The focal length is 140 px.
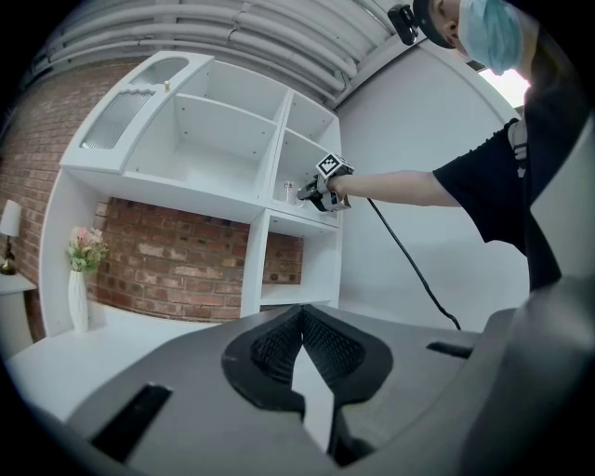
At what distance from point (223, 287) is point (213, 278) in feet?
0.20

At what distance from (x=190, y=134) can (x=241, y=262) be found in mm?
620

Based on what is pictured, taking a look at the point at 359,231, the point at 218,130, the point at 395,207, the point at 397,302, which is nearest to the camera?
the point at 218,130

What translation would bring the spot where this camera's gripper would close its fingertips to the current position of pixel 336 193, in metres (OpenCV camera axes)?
(0.100, -0.180, 0.287)

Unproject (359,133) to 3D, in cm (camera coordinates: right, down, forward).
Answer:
(47.2, -81.6, 91.5)

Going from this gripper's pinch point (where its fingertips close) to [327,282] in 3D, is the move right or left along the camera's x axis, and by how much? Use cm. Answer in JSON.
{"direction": "right", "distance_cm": 9.8}

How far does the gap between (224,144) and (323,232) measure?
581 millimetres

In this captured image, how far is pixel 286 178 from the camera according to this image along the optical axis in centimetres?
70.8

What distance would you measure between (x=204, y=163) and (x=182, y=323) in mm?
673

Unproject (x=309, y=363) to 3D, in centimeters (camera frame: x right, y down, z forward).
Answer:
(3.4, 45.2, 39.7)

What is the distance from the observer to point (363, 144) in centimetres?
87.6

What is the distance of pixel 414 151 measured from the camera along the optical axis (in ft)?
1.82

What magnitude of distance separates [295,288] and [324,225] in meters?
0.29

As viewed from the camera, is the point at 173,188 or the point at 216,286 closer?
the point at 173,188

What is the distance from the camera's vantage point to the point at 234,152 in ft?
1.88

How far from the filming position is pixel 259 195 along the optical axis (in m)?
0.41

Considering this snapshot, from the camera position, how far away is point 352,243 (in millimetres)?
854

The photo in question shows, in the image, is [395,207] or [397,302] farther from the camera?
[395,207]

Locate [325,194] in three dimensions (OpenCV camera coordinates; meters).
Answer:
(0.079, -0.126, 0.407)

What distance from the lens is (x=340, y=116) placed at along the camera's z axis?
1.14 meters

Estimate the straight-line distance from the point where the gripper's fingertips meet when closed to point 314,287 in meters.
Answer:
0.49

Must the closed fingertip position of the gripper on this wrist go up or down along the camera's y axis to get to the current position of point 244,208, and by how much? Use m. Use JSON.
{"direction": "up", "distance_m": 0.138}

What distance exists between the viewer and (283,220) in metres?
0.44

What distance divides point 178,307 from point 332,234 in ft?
2.34

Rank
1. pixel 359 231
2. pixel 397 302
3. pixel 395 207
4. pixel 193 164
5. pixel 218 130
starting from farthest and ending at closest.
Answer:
1. pixel 359 231
2. pixel 395 207
3. pixel 397 302
4. pixel 193 164
5. pixel 218 130

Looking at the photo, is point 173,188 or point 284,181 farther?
point 284,181

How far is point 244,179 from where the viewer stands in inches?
23.31
